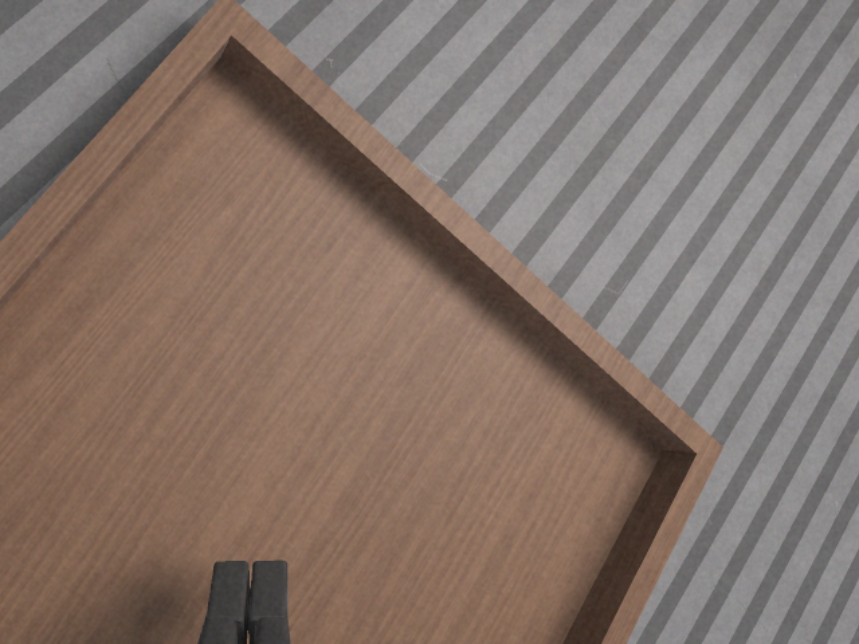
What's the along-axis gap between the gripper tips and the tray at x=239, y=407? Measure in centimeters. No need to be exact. About 3cm.
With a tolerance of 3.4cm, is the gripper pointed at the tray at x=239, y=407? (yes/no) Yes.
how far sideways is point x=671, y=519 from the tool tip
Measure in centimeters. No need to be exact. Right by 11cm.
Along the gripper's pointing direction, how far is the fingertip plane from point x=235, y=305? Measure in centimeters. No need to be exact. About 4cm.
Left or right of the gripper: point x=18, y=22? Left.
